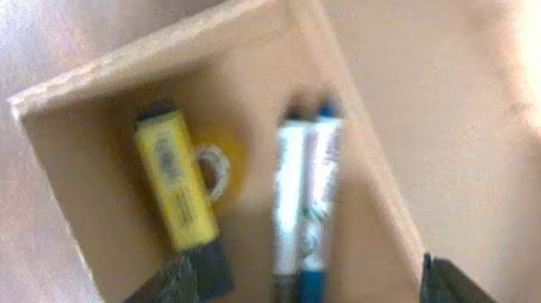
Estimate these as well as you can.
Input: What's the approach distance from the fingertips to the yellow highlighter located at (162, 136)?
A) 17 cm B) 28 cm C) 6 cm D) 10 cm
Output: A
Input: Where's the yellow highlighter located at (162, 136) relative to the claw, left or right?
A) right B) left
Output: B
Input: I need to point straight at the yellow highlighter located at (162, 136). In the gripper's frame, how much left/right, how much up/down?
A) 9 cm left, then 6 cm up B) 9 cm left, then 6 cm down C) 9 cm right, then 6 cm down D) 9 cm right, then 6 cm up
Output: B
